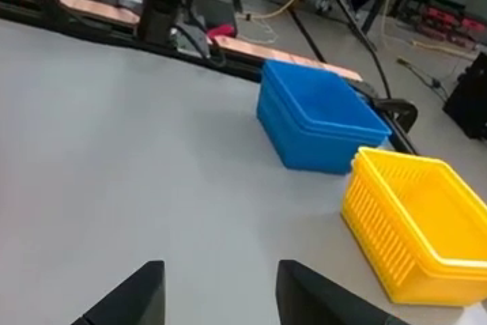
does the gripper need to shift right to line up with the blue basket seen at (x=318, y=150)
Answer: yes
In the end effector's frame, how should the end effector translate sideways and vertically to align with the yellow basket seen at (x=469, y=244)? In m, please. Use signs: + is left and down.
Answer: (-0.253, 0.122)
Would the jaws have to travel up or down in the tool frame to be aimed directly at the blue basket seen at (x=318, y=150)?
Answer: down
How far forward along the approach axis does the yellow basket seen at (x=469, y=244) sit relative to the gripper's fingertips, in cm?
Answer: 28.4
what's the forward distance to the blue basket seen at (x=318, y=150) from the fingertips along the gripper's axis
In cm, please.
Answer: 38.8
